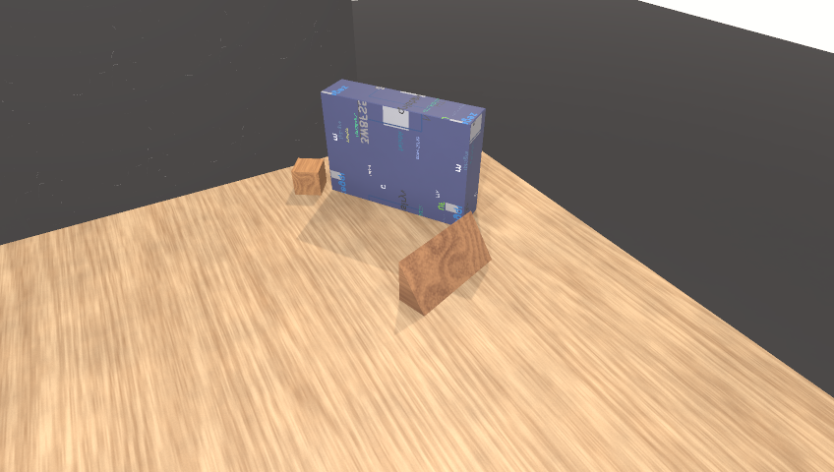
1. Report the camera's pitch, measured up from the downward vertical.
52°.
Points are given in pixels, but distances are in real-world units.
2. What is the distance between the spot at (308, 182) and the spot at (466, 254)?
236 mm.
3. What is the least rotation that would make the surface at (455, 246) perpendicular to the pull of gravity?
57°.
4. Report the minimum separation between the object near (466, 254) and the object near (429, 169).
33 mm.
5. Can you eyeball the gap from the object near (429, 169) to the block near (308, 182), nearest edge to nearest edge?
11 mm.
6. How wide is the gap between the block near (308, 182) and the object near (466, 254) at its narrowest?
204 mm.
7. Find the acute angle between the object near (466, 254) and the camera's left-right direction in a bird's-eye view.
48°.
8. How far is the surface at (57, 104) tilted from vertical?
0°.
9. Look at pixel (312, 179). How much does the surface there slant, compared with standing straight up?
0°.
